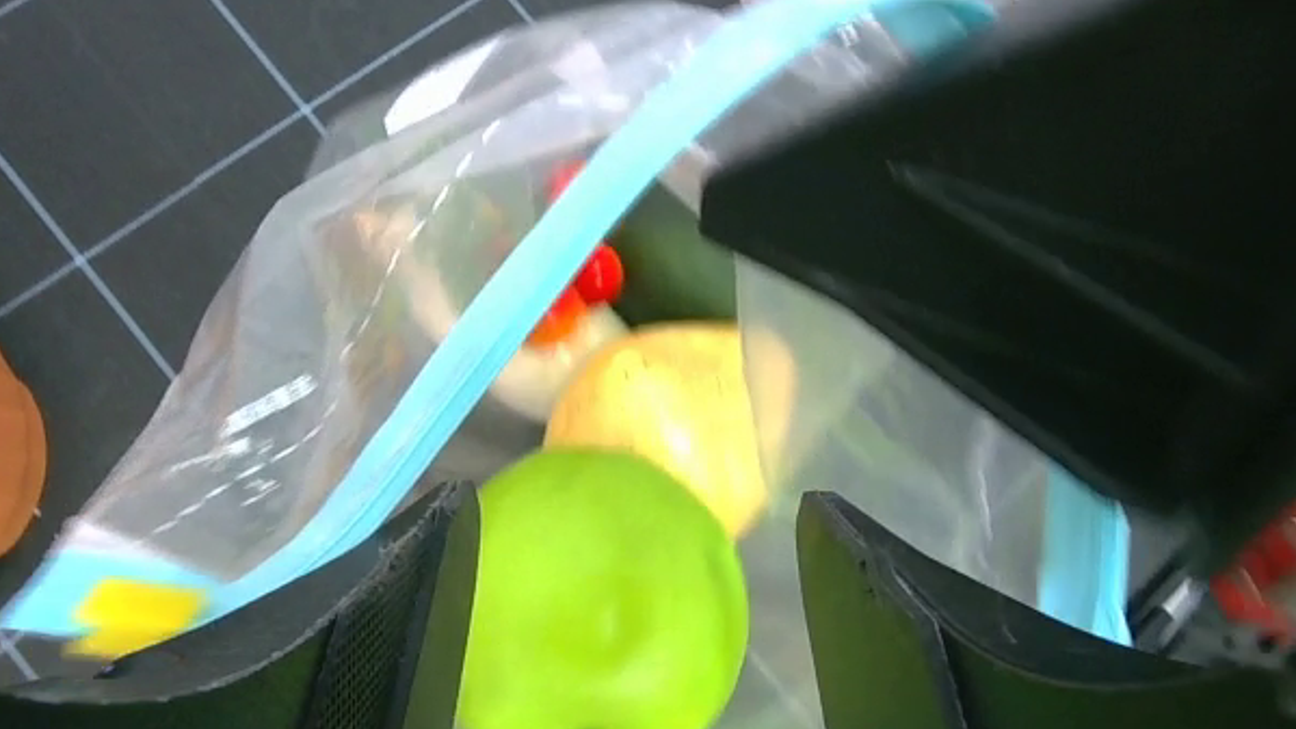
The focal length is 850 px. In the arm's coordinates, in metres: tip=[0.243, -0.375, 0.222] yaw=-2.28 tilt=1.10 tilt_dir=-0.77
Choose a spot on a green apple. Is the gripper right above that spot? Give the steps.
Green apple: at (600, 619)
Going straight down, the gripper lands at: (608, 535)
Offset right in the picture ≈ -0.002 m
Offset up in the picture ≈ -0.020 m
Picture right, in the arm's axes = (cos(yaw), sin(yaw)) = (cos(-2.28), sin(-2.28)) = (-0.651, -0.759)
Picture up, in the arm's axes = (-sin(yaw), cos(yaw)) = (0.759, -0.651)
Move = offset right × picture right + offset up × picture up = -0.002 × (-0.651, -0.759) + (-0.020) × (0.759, -0.651) = (-0.014, 0.015) m
Goal = tip + move = (0.243, -0.375) + (-0.014, 0.015) = (0.229, -0.360) m
Length of the move = √((-0.014)² + 0.015²) = 0.021 m
Lined up (within 0.02 m)? 0.021 ≥ 0.02, so no
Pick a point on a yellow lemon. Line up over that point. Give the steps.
Yellow lemon: at (667, 412)
Going straight down, the gripper lands at: (608, 535)
Offset right in the picture ≈ 0.018 m
Offset up in the picture ≈ 0.037 m
Picture right, in the arm's axes = (cos(yaw), sin(yaw)) = (cos(-2.28), sin(-2.28)) = (-0.651, -0.759)
Picture up, in the arm's axes = (-sin(yaw), cos(yaw)) = (0.759, -0.651)
Move = offset right × picture right + offset up × picture up = 0.018 × (-0.651, -0.759) + 0.037 × (0.759, -0.651) = (0.016, -0.038) m
Goal = tip + move = (0.243, -0.375) + (0.016, -0.038) = (0.259, -0.413) m
Length of the move = √(0.016² + (-0.038)²) = 0.041 m
Lined up before moving (within 0.02 m)? 0.041 ≥ 0.02, so no
